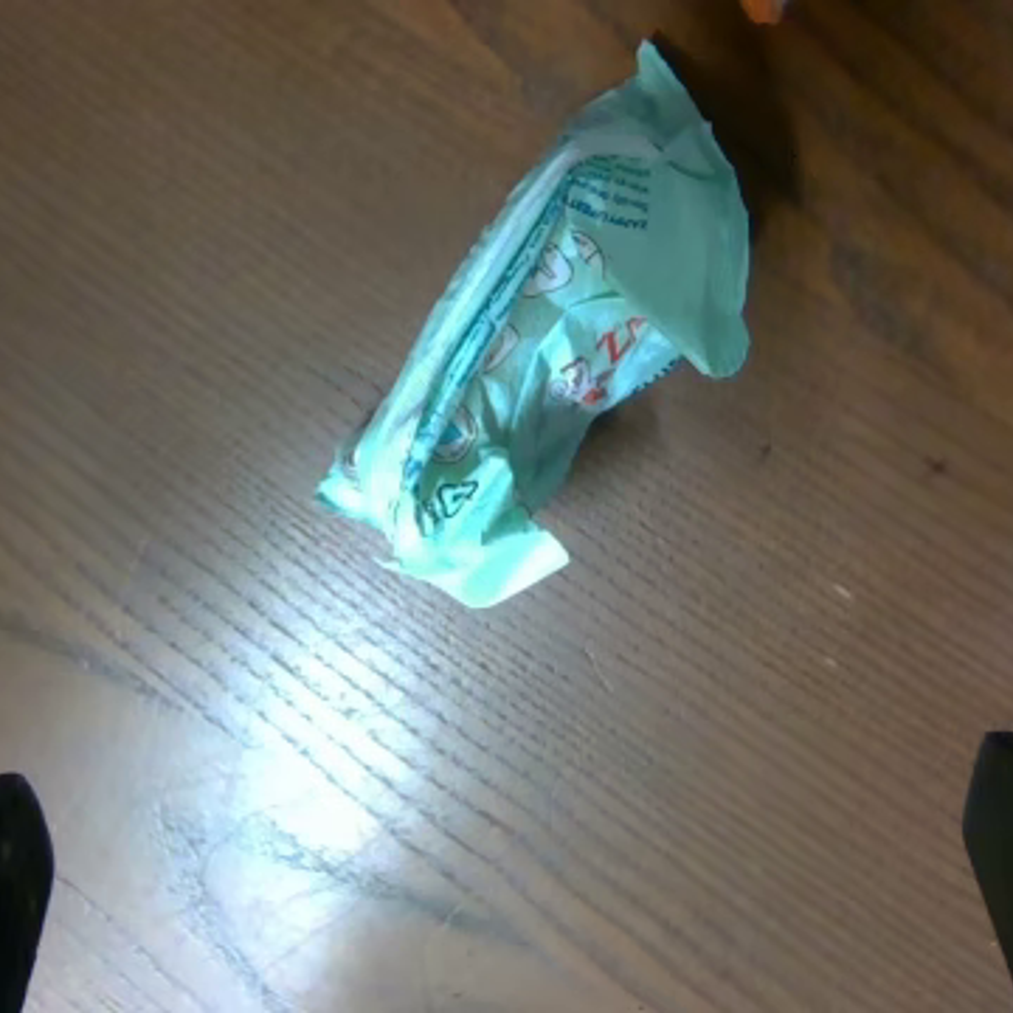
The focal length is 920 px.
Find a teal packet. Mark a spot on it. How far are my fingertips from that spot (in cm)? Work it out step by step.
Where the fingertips would meet: pixel (479, 838), depth ≈ 9.5 cm
Teal packet: pixel (623, 198), depth ≈ 16.2 cm
Forward = object depth − fingertip depth = 16.2 − 9.5 = 6.7 cm
Right of the fingertips ≈ 2.5 cm
Down from the fingertips ≈ -8.9 cm
Straight-line distance = √(forward² + right² + down²) = √(6.7² + 2.5² + (-8.9)²) = 11.4 cm
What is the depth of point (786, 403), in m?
0.209
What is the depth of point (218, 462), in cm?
23.6
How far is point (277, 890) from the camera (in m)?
0.261
